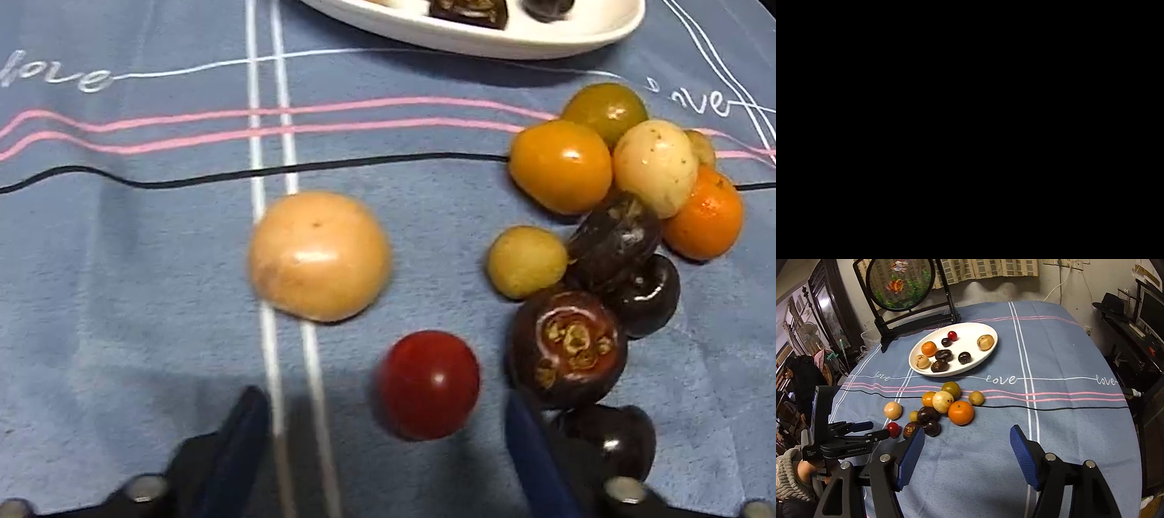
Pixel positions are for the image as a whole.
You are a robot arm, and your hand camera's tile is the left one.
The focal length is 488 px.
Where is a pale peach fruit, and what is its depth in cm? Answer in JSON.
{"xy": [320, 255], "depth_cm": 14.4}
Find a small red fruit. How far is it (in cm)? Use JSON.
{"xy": [429, 385], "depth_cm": 13.1}
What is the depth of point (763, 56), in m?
0.290
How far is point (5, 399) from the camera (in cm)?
12.7
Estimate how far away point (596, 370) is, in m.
0.144
